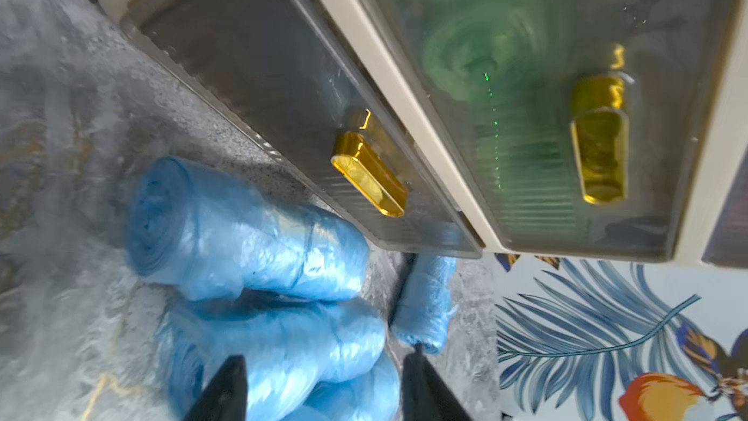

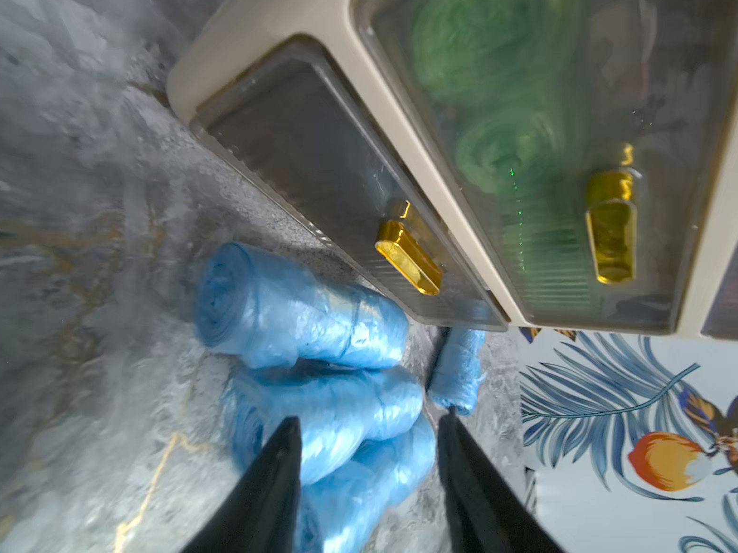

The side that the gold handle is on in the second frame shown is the right.
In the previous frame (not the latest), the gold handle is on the right.
